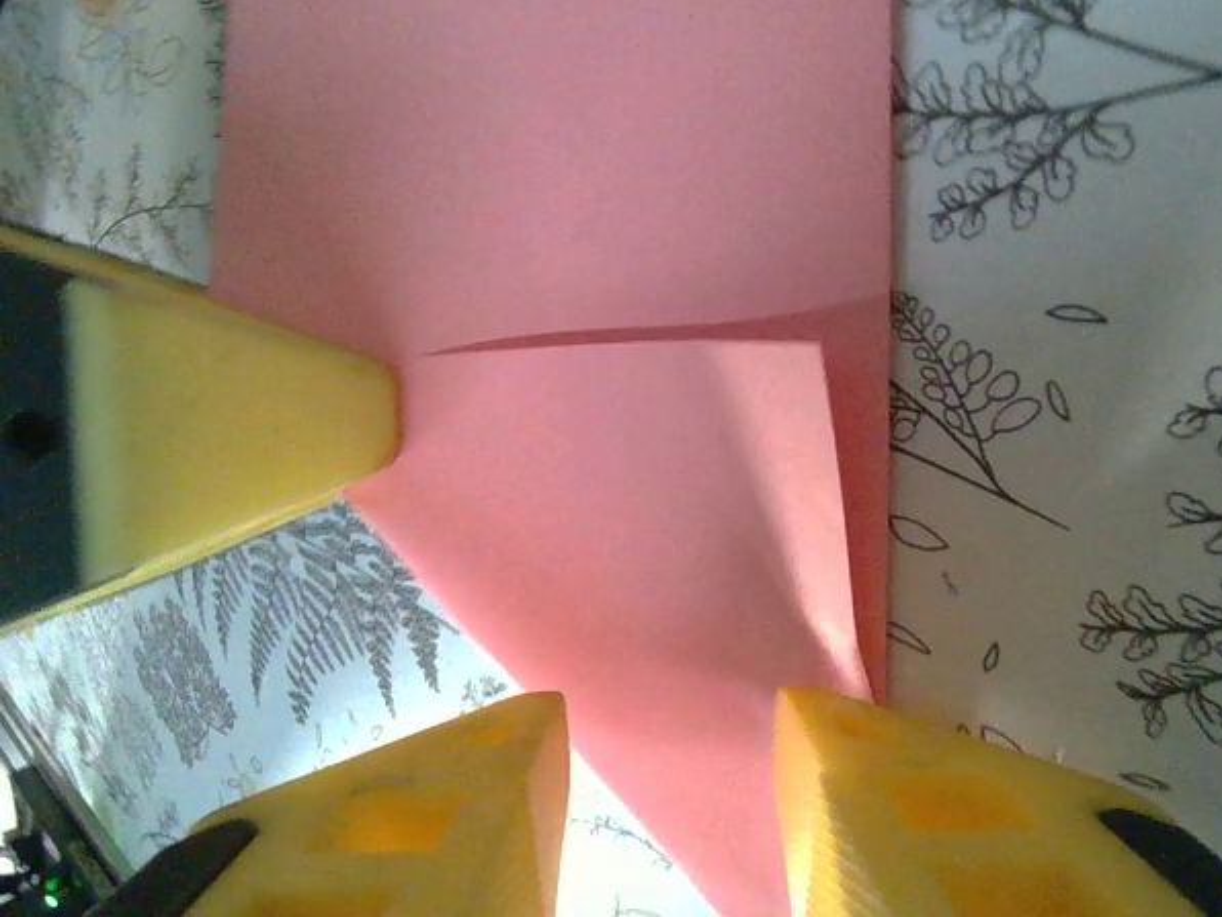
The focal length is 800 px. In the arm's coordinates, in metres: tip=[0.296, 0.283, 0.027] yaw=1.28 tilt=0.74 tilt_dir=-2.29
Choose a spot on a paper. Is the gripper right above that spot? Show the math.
Paper: pixel (618, 489)
Going straight down, the gripper lands at: (729, 691)
Error right in the image ≈ -0.017 m
Error up in the image ≈ 0.024 m
Image right, in the arm's axes = (cos(yaw), sin(yaw)) = (cos(1.28), sin(1.28)) = (0.287, 0.958)
Image up, in the arm's axes = (-sin(yaw), cos(yaw)) = (-0.958, 0.287)
Move = error right · image right + error up · image up = -0.017 · (0.287, 0.958) + 0.024 · (-0.958, 0.287) = (-0.028, -0.009) m
Goal = tip + move = (0.296, 0.283) + (-0.028, -0.009) = (0.268, 0.274) m
Length of the move = √((-0.028)² + (-0.009)²) = 0.029 m
Lined up (within 0.02 m)? 0.029 ≥ 0.02, so no
